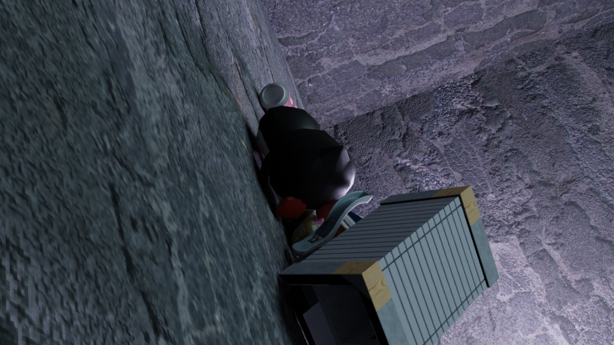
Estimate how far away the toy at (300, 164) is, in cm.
90.2
